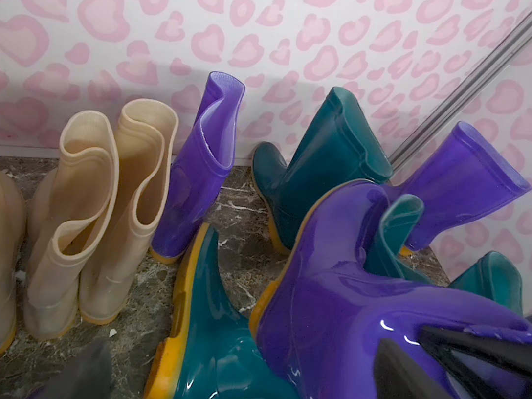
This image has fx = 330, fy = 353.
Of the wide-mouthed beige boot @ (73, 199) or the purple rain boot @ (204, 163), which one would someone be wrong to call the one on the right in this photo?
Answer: the wide-mouthed beige boot
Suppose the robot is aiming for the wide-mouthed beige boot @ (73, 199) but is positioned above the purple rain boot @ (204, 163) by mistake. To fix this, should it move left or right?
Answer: left
